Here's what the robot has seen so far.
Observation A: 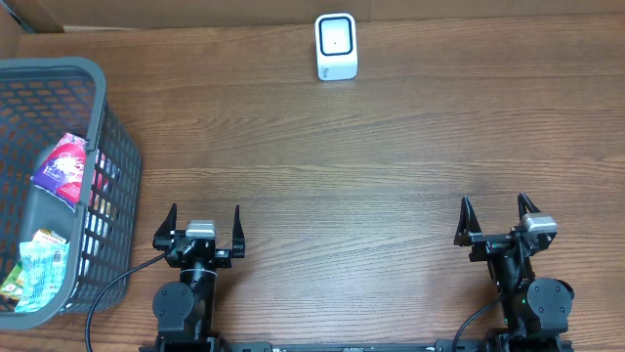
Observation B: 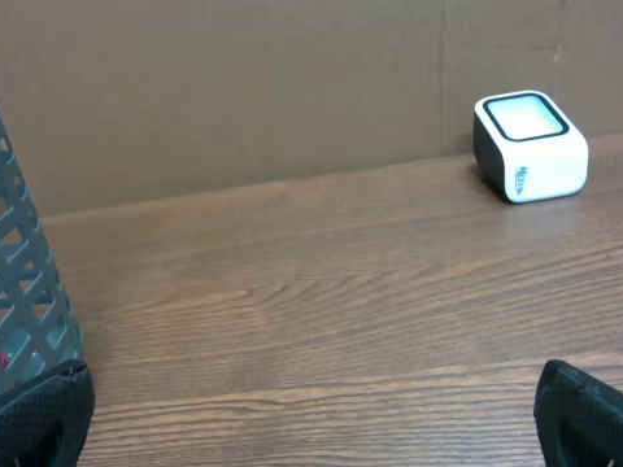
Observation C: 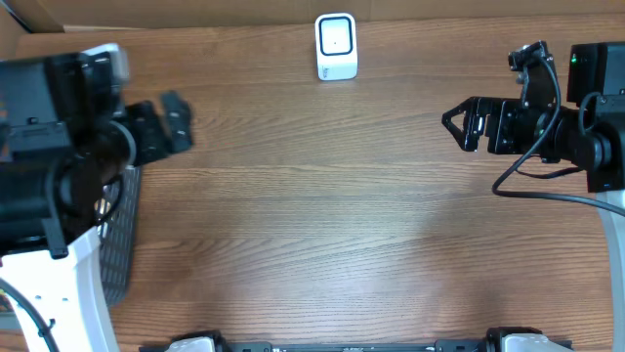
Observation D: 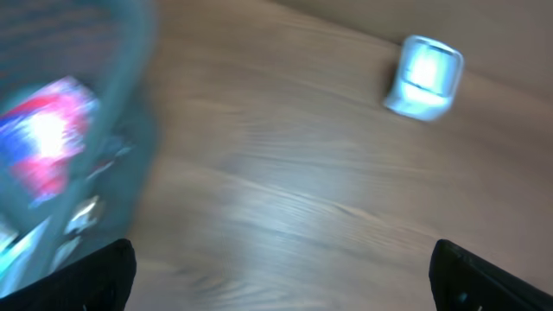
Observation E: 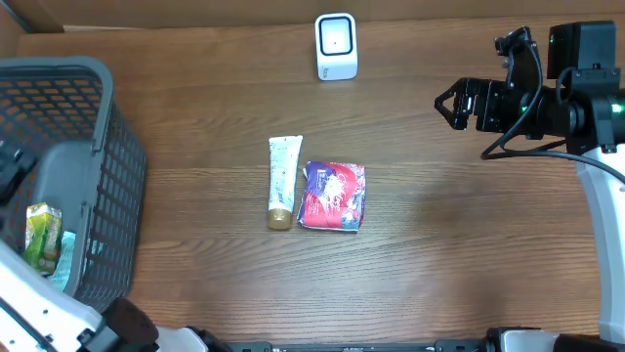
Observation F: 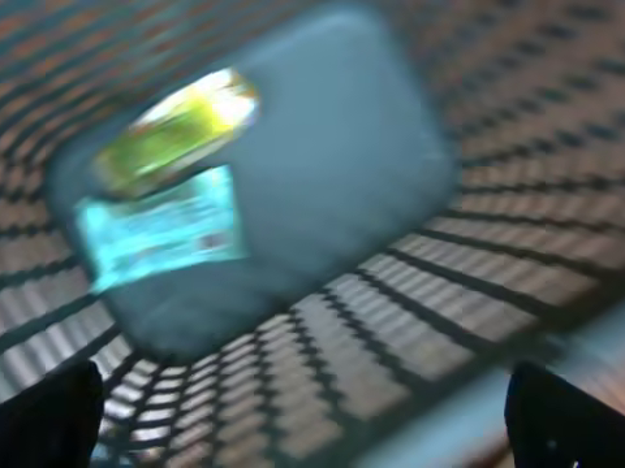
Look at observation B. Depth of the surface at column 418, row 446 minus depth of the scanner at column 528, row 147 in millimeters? -197 mm
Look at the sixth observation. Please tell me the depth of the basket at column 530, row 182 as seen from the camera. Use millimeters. 343 mm
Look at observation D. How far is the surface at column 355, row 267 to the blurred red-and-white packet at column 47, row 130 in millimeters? 509 mm
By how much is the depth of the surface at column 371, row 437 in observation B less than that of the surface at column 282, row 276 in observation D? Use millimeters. 200 mm
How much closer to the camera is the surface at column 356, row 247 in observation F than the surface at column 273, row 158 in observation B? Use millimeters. 224 mm
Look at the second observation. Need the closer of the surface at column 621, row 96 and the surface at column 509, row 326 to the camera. The surface at column 509, row 326
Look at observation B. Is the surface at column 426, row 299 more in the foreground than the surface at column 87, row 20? Yes
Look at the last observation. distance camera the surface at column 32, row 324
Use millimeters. 280 mm
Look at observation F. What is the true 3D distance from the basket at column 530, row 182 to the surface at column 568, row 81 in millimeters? 85 mm
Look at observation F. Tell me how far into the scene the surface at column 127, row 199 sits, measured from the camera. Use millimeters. 376 mm
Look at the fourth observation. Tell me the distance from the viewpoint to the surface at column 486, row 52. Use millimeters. 580 mm
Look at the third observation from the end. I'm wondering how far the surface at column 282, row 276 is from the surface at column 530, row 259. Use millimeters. 493 mm
